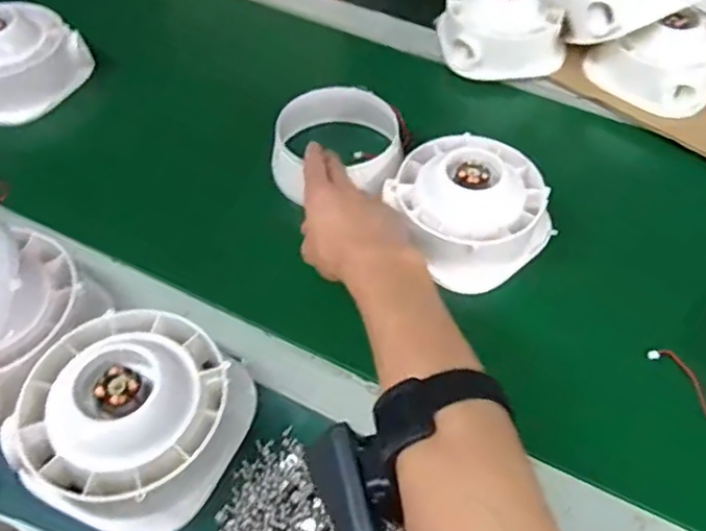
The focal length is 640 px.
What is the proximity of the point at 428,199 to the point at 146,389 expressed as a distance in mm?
268

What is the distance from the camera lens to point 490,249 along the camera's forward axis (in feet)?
1.699

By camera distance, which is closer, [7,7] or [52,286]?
[52,286]

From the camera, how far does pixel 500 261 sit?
0.532 metres

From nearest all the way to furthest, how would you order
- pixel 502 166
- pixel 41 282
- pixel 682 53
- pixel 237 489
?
1. pixel 237 489
2. pixel 41 282
3. pixel 502 166
4. pixel 682 53

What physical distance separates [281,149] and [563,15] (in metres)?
0.342

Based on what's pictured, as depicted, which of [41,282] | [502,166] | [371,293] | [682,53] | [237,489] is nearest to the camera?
[371,293]

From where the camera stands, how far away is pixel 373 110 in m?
0.647

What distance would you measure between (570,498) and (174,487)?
0.264m

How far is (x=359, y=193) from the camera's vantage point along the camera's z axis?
0.488 metres

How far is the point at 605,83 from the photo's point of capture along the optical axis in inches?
26.16

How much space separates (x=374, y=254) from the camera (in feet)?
1.335

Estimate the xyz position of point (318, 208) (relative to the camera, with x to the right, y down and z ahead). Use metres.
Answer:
(-0.024, -0.041, 0.458)

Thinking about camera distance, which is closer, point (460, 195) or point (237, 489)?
point (237, 489)

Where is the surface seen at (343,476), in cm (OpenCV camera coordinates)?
(-0.4, 10.7, 33.0)

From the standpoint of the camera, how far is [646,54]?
0.639 m

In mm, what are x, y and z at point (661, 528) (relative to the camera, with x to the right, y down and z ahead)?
(204, 174, 414)

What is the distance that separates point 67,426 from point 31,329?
90mm

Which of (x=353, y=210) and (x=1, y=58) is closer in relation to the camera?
(x=353, y=210)

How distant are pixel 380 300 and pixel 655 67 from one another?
0.457m

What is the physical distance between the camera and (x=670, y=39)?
63.7cm

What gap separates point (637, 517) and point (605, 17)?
469mm

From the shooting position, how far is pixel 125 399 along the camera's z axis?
41.1 cm
